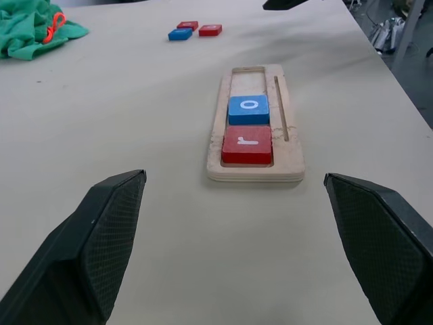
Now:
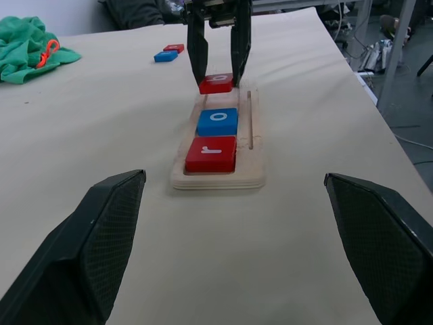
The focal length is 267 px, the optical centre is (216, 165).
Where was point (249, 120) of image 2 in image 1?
[280, 109]
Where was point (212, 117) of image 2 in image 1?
[243, 105]
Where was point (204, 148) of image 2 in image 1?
[240, 139]
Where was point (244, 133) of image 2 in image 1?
[277, 123]
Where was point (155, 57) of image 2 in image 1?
[169, 35]
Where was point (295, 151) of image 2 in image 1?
[330, 143]
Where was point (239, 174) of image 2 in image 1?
[278, 167]
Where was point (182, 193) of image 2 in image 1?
[219, 186]
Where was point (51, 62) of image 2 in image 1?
[58, 37]
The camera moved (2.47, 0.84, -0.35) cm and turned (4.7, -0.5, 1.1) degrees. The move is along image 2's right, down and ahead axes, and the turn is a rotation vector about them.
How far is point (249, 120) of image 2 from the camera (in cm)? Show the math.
In image 1: (280, 109)
Lens distortion: small
Without the rotation = (280, 109) rotated by (-4.7, 0.5, -1.1) degrees = (281, 130)
Disparity in x = 281 - 249 = 32 px
Pixels from centre = 281 - 216 = 65 px
Depth = (focal length * move right - pixels from centre * move ahead) / disparity = (267 * 2.47 - 65 * (-0.35)) / 32 = (659.49 - (-22.75)) / 32 = 682.24 / 32 = 21.3 cm
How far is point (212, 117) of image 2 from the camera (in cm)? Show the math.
In image 1: (243, 105)
Lens distortion: small
Without the rotation = (243, 105) rotated by (-4.7, 0.5, -1.1) degrees = (244, 127)
Disparity in x = 244 - 212 = 32 px
Pixels from centre = 244 - 216 = 28 px
Depth = (focal length * move right - pixels from centre * move ahead) / disparity = (267 * 2.47 - 28 * (-0.35)) / 32 = (659.49 - (-9.8)) / 32 = 669.29 / 32 = 20.9 cm
